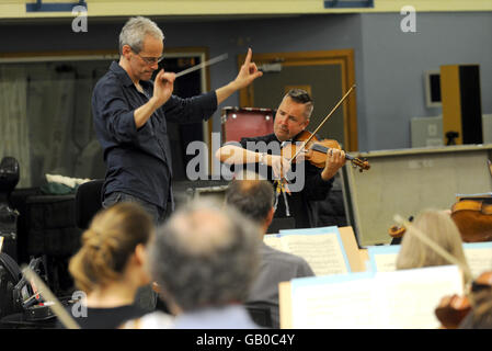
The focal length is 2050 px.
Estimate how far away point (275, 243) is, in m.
7.401
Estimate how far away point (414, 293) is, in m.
6.715
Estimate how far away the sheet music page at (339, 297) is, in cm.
669.3
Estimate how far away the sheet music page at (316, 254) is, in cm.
736.6
